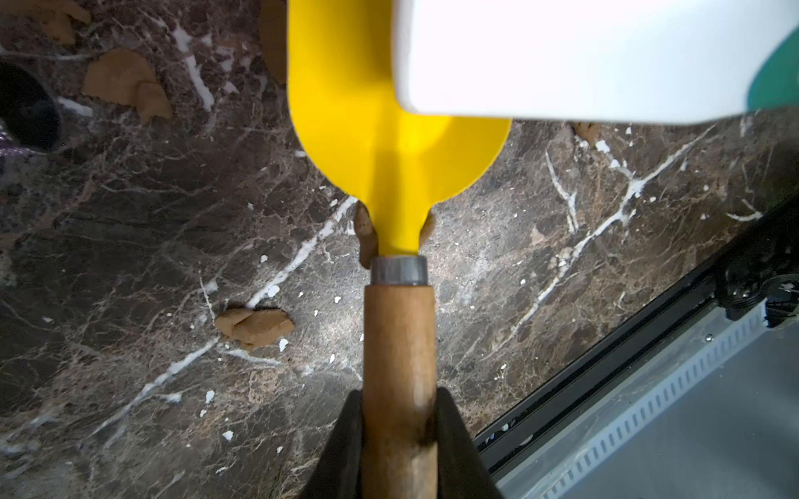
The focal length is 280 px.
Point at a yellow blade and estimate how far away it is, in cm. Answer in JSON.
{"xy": [403, 160], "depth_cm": 8.9}
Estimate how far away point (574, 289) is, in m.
0.247
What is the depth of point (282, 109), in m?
0.164
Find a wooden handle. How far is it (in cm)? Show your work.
Pixel: (398, 458)
Opposite edges: (362, 392), (435, 392)
Size in the image = 435 − 362 = 73 px
True size ≈ 2.0 cm
Distance = focal length × true size ÷ size in the image = 280 × 2.0 ÷ 73 = 7.7 cm
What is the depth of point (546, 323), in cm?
24.5
